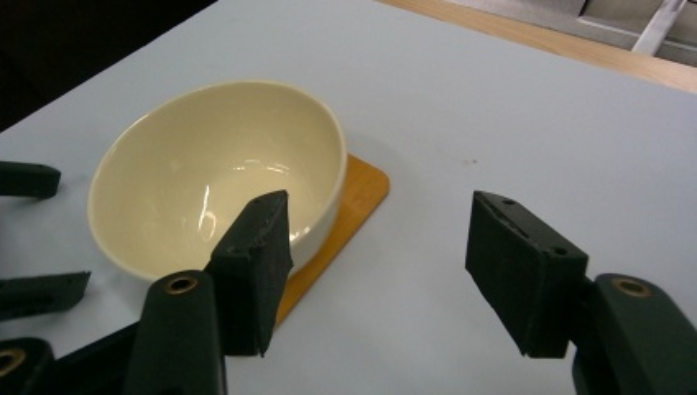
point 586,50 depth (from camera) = 331 mm
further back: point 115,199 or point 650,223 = point 650,223
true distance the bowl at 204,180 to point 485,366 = 188 mm
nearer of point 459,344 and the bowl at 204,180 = point 459,344
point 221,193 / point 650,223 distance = 256 mm
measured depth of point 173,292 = 65 mm
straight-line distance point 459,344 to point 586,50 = 310 mm
